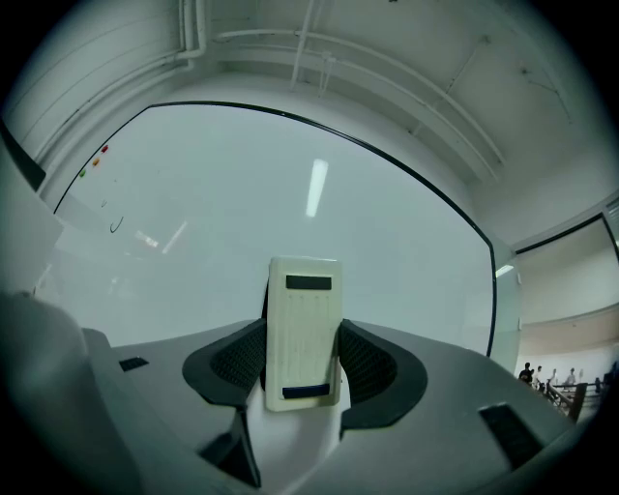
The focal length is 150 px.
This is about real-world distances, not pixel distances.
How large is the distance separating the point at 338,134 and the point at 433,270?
0.268m

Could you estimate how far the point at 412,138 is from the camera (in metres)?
1.220

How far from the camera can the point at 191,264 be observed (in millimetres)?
118

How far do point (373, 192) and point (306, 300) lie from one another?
0.170 metres

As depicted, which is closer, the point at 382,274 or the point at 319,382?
the point at 319,382

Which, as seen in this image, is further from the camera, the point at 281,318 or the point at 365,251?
the point at 365,251

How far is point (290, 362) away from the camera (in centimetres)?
8.1

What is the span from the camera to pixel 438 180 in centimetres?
105.6

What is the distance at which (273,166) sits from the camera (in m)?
0.173

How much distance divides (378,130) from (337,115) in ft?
1.368

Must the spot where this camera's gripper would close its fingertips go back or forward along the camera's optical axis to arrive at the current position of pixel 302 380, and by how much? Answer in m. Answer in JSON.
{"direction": "back", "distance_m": 0.029}

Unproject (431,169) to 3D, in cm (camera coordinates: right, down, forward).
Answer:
(122.7, -77.1, 109.0)

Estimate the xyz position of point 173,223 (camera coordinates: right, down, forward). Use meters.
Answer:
(-0.150, -0.026, 0.128)

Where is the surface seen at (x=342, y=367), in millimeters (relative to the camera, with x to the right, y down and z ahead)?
(23, 80, 79)

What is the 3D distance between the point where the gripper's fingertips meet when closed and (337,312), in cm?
3.1

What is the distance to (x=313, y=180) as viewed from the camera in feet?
0.572

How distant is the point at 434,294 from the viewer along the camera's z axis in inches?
5.78

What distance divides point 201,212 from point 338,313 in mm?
167

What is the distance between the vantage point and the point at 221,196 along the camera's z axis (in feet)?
0.484

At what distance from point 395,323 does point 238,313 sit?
0.153 m

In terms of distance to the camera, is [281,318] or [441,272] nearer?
[281,318]

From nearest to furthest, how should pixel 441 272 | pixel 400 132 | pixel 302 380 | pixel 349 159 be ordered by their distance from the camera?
pixel 302 380 < pixel 441 272 < pixel 349 159 < pixel 400 132

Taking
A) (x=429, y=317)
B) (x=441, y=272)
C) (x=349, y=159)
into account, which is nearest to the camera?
(x=429, y=317)

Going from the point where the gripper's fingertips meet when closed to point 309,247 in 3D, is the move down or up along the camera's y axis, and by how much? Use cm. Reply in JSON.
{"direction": "up", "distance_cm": 5.2}

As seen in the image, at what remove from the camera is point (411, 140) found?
118.8 cm

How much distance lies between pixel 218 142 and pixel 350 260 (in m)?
0.261

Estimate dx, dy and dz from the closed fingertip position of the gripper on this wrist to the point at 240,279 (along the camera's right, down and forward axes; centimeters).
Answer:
(-5.4, -2.4, 1.6)
